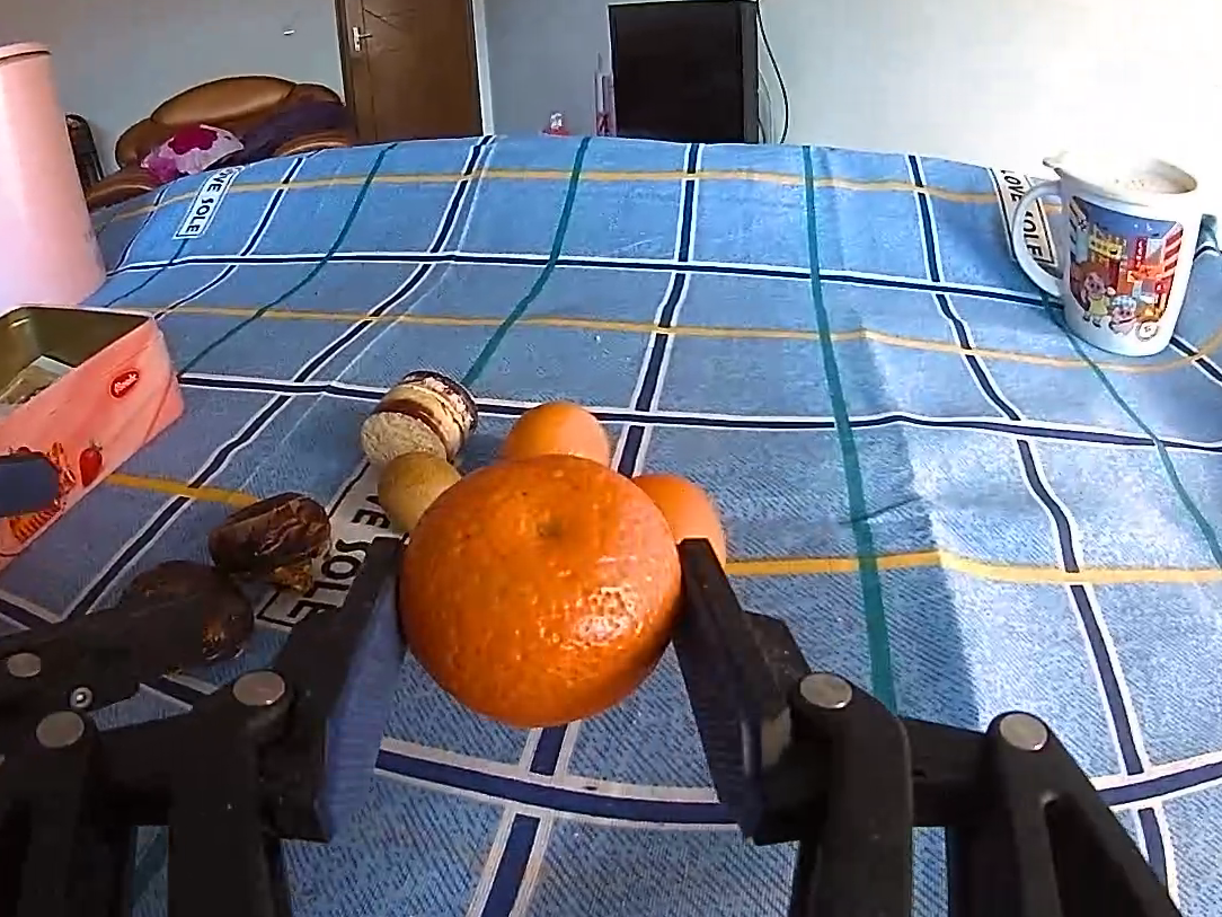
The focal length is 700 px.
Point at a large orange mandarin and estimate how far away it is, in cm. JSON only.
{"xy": [542, 590], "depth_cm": 9.4}
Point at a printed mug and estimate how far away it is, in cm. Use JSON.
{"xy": [1121, 254], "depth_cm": 25.5}
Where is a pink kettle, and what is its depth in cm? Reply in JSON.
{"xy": [7, 181], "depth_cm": 38.4}
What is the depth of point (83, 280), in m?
0.459
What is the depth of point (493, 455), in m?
0.250
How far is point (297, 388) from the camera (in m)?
0.300
